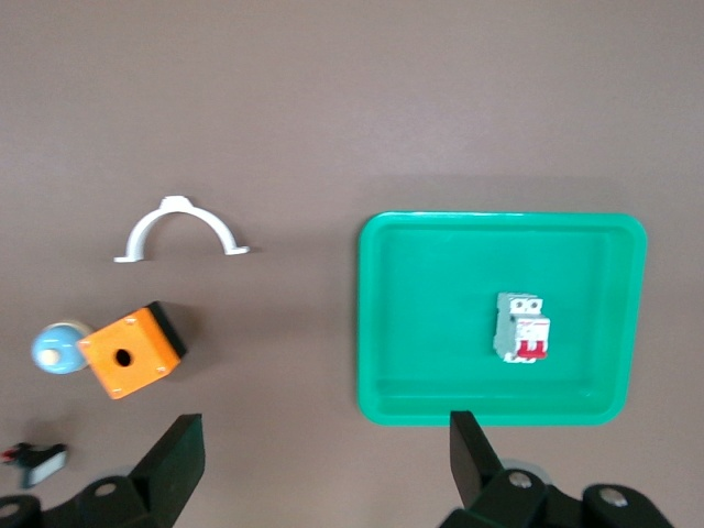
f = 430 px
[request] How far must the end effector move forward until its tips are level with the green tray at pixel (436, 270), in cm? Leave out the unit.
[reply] 35.7
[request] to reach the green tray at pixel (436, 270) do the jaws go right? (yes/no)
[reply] Yes
